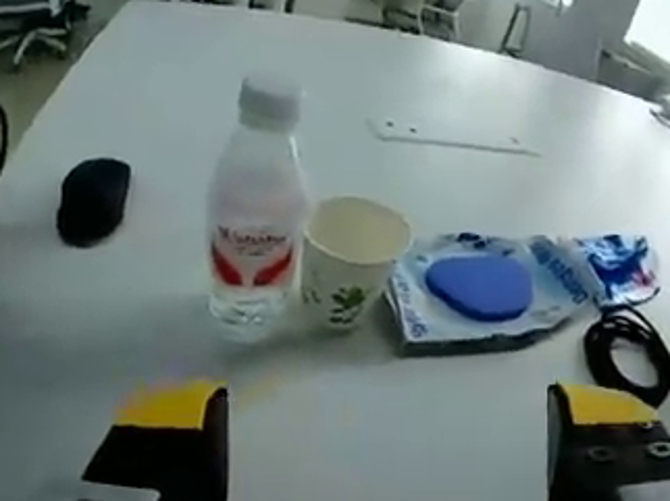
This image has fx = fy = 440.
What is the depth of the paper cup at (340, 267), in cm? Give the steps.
Physical size ≈ 9.4 cm
Opposite edges: (314, 320), (374, 201)
Size in pixels = √((374 - 314)² + (320 - 201)²) = 133 px
Distance = focal length · physical size / size in pixels = 440 · 9.4 / 133 = 31.1 cm
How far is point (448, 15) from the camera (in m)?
3.084
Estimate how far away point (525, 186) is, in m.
0.588
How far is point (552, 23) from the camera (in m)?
3.272
